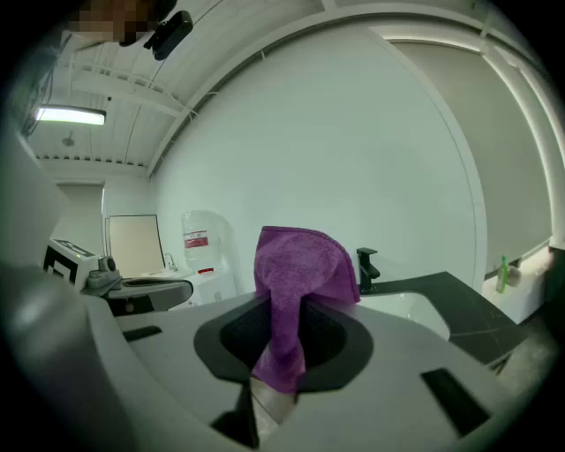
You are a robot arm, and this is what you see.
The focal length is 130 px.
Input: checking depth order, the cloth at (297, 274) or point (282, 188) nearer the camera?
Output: The cloth at (297, 274)
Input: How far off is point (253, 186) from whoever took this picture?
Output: About 81.3 cm
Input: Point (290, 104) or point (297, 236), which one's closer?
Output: Point (297, 236)
